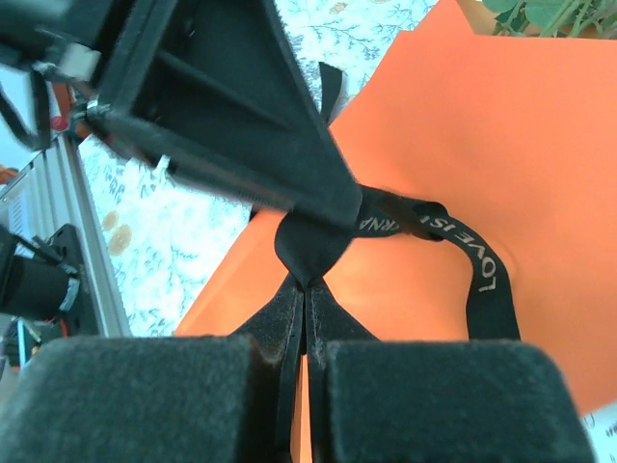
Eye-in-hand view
the ribbon @ (482, 270) depth estimate: 20.5 cm
the spot at (174, 45) distance from viewpoint: 11.2 cm
range to the spot at (398, 245): 23.9 cm
est. distance the ribbon @ (482, 270) to the spot at (207, 77): 16.9 cm
nearest to cam (the spot at (406, 274)|the spot at (207, 77)): The spot at (207, 77)
the spot at (398, 245) → the spot at (65, 181) length: 52.6 cm
